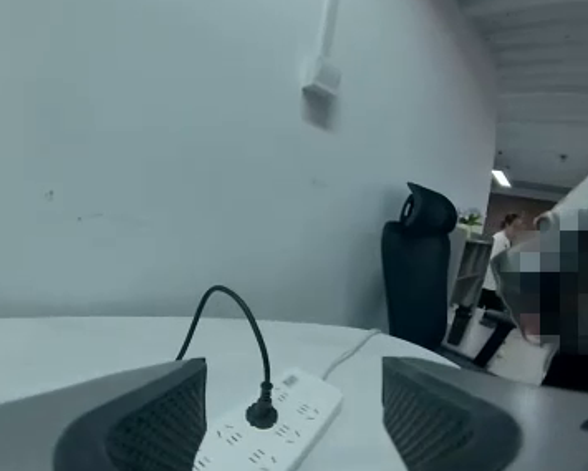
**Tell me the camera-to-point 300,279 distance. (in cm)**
~69 cm

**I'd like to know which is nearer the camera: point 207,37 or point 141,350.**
Point 141,350

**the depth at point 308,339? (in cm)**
~48 cm

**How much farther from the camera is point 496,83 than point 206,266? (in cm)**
~106 cm

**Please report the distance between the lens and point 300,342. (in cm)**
~46 cm

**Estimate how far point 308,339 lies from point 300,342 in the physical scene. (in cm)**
~2 cm

